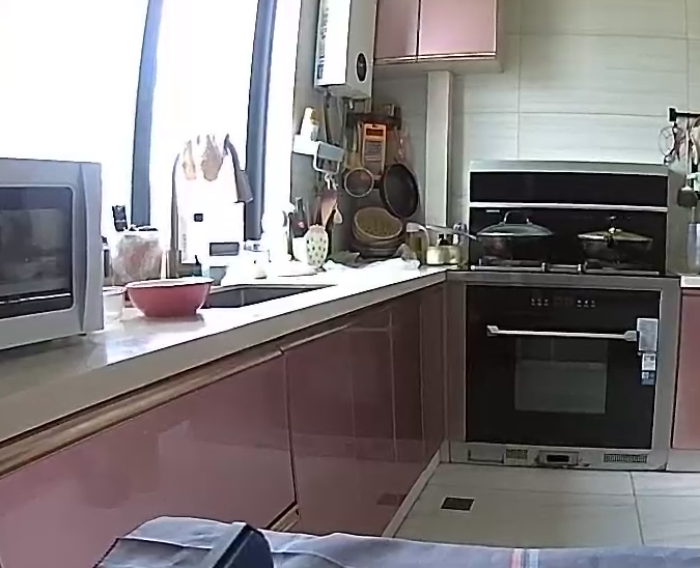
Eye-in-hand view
(1) distance from camera to the surface at (x=402, y=255) (meters)? Digits only.
Solution: 2.89
(2) distance from camera to the surface at (x=605, y=469) (meters)? Digits only.
Solution: 2.33
(3) distance from camera to the surface at (x=630, y=175) (meters)? Digits only.
Solution: 2.62
(4) distance from camera to the surface at (x=18, y=228) (meters)? Digits only.
Solution: 0.78
(5) distance from camera to the surface at (x=152, y=223) (meters)? Digits only.
Solution: 1.86
(6) distance from camera to the surface at (x=539, y=35) (meters)? Digits only.
Solution: 2.82
(7) Report the depth value at the surface at (x=582, y=348). I need it in meters. Digits only.
Solution: 2.32
